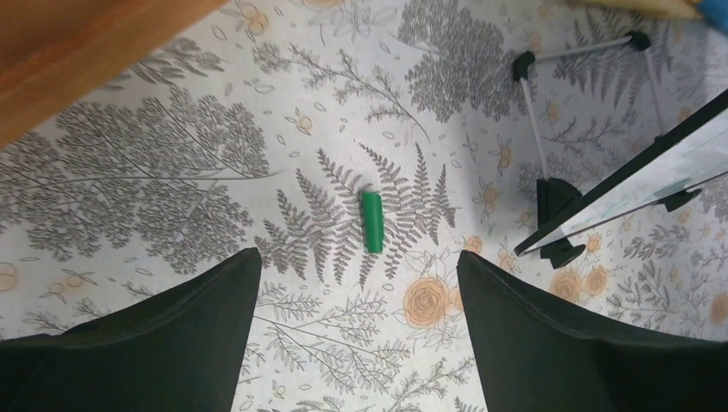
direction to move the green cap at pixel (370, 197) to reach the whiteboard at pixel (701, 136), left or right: right
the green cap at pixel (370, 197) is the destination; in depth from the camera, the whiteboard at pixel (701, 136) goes farther
